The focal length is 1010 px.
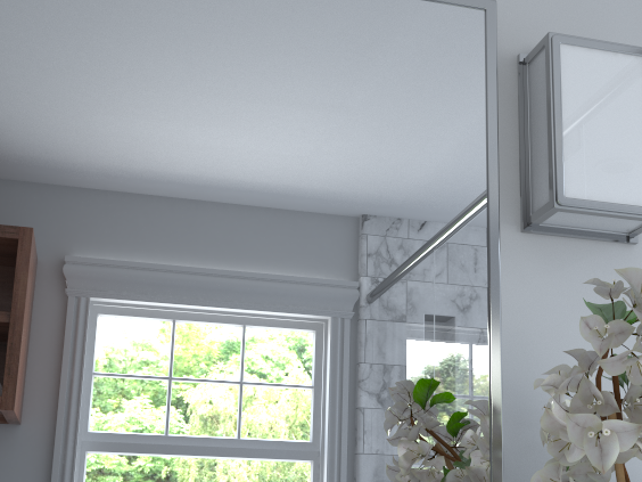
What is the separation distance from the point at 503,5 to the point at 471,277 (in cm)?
43

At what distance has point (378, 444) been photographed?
3.99 ft

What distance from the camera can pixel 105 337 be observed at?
3.88 ft

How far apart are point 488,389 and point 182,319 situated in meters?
0.39

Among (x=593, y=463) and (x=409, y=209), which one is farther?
(x=409, y=209)

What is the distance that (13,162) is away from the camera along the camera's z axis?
3.99ft

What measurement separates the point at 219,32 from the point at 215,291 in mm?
343

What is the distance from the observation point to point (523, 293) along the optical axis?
4.42 ft

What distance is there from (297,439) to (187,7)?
1.87 feet

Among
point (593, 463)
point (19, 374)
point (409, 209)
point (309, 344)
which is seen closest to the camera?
point (593, 463)

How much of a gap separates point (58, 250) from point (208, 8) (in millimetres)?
375

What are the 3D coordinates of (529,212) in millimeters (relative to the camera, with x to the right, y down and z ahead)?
(285, -39, 1368)

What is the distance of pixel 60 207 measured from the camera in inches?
47.8

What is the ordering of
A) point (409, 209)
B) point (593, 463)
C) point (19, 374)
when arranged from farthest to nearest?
point (409, 209) > point (19, 374) > point (593, 463)

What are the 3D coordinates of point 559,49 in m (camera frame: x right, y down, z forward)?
(0.32, -0.26, 1.36)

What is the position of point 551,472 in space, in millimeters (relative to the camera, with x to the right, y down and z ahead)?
(244, 245, 1048)

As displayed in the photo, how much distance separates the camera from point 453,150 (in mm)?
1356

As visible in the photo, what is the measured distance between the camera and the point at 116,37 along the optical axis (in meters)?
1.29

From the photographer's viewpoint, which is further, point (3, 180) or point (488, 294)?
point (488, 294)

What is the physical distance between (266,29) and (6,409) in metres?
0.58

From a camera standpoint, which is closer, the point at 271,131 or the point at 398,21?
the point at 271,131

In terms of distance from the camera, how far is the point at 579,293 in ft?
4.49

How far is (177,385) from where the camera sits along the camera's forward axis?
1.18 metres
